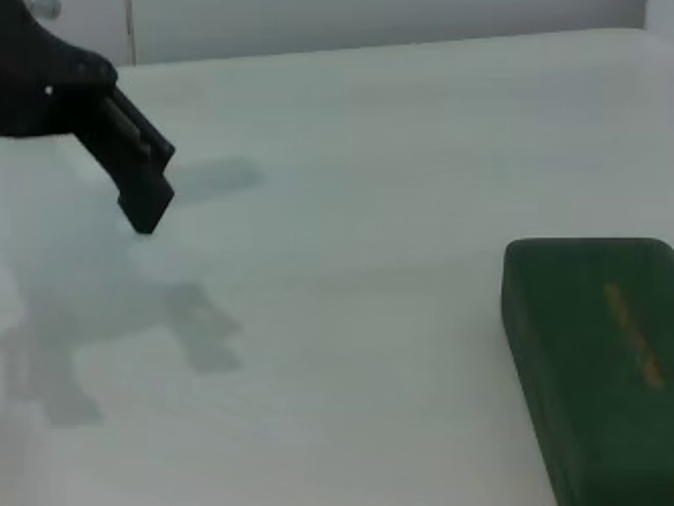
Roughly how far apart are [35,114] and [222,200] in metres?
0.228

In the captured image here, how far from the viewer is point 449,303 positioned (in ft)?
1.712

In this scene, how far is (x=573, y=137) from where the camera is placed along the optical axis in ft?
2.325

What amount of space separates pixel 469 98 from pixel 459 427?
0.365 m

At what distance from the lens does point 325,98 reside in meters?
0.755

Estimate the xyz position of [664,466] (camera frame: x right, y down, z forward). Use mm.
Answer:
(94, 61, 360)

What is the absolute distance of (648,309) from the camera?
443 millimetres

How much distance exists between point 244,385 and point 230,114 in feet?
0.974

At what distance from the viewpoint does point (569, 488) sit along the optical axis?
14.82 inches

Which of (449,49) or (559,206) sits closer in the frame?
(559,206)

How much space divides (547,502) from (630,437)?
1.77 inches

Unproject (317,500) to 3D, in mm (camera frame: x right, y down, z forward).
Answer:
(-6, 80, 397)

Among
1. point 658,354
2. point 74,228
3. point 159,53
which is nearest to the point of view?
point 658,354

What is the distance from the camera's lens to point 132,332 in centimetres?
48.8

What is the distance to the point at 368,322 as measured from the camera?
1.654ft

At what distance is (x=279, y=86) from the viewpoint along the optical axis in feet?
2.532

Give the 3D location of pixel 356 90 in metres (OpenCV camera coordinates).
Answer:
(0.012, -0.103, 0.774)

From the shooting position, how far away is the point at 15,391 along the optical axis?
445mm

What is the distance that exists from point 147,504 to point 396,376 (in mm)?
118

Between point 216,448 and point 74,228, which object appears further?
point 74,228

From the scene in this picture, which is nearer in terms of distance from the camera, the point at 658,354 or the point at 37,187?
the point at 658,354

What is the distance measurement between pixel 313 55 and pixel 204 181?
0.768ft

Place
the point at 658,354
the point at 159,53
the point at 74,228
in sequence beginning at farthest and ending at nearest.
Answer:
1. the point at 159,53
2. the point at 74,228
3. the point at 658,354
